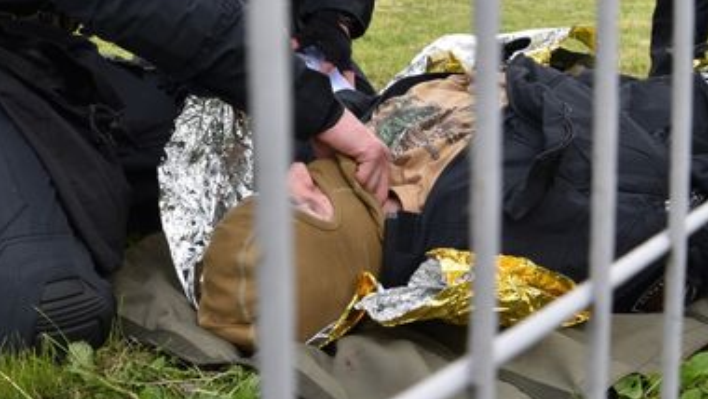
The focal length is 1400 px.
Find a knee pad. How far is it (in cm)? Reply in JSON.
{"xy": [75, 312], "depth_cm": 194.4}
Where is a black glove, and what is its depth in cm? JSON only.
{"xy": [328, 36], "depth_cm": 282.0}
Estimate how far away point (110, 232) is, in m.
2.13
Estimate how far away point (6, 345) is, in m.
1.92
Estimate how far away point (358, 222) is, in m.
1.99
